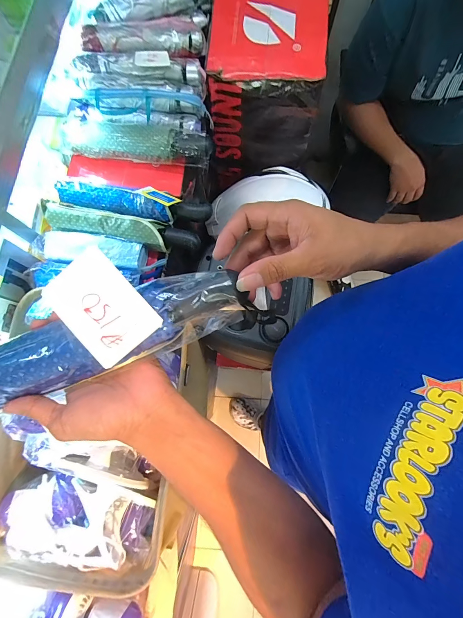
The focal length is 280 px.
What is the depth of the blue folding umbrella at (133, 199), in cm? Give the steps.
Opposite edges: (55, 186), (209, 216)
True size ~ 29.2 cm
Apparent size = sqrt((209 - 55)**2 + (216 - 186)**2) = 157 px
Distance from the camera = focal length * true size / apparent size = 280 * 29.2 / 157 = 52.1 cm
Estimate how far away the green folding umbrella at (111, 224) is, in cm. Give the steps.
Opposite edges: (42, 212), (163, 238)
True size ~ 22.6 cm
Apparent size = sqrt((163 - 42)**2 + (238 - 212)**2) = 124 px
Distance from the camera = focal length * true size / apparent size = 280 * 22.6 / 124 = 51.0 cm
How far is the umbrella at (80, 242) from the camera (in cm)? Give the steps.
Opposite edges: (43, 244), (147, 256)
True size ~ 19.1 cm
Apparent size = sqrt((147 - 43)**2 + (256 - 244)**2) = 105 px
Distance from the camera = focal length * true size / apparent size = 280 * 19.1 / 105 = 50.9 cm
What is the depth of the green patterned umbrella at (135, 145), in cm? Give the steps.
Opposite edges: (58, 136), (212, 147)
True size ~ 29.2 cm
Apparent size = sqrt((212 - 58)**2 + (147 - 136)**2) = 154 px
Distance from the camera = focal length * true size / apparent size = 280 * 29.2 / 154 = 53.1 cm
